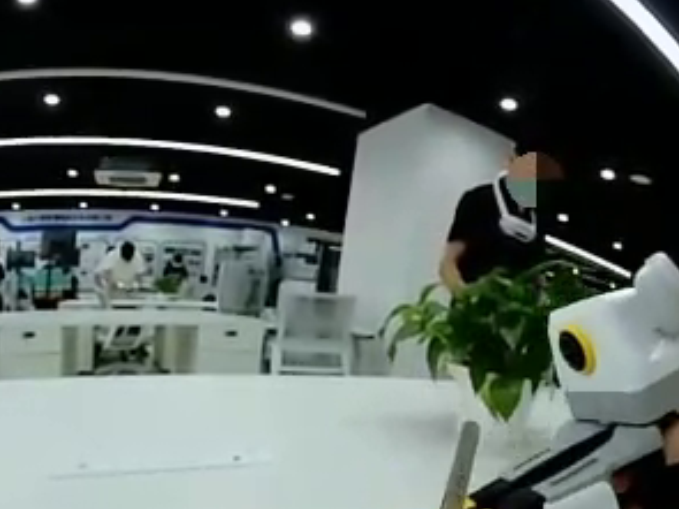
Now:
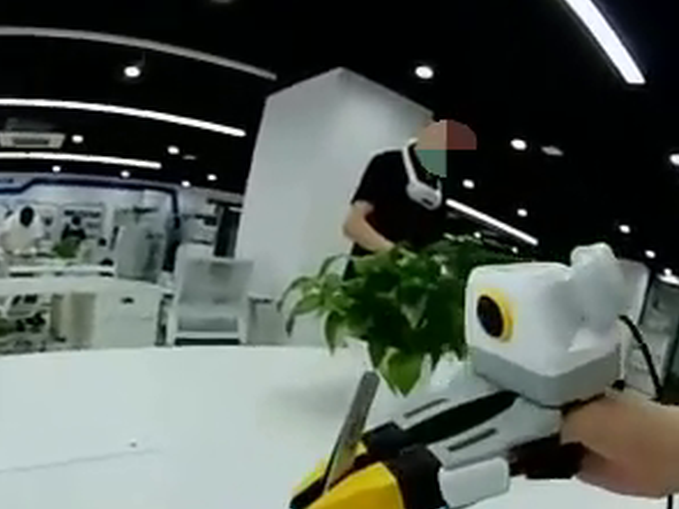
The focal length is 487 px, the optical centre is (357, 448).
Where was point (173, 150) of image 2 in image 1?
[270, 190]
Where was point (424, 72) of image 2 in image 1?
[509, 104]
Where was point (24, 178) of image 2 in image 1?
[122, 215]
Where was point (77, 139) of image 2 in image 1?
[173, 178]
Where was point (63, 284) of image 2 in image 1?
[166, 316]
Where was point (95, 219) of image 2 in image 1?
[196, 257]
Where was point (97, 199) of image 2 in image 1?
[197, 237]
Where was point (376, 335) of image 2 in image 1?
[477, 359]
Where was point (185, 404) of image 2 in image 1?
[288, 424]
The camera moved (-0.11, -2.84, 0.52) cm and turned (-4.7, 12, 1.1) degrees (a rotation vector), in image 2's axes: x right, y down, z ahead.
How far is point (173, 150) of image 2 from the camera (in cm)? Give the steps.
Same point in image 1: (270, 190)
Lens distortion: too large to triangulate
Estimated depth ≈ 426.4 cm
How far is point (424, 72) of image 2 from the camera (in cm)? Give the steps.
Same point in image 1: (509, 104)
Lens distortion: too large to triangulate
Estimated depth ≈ 264.7 cm
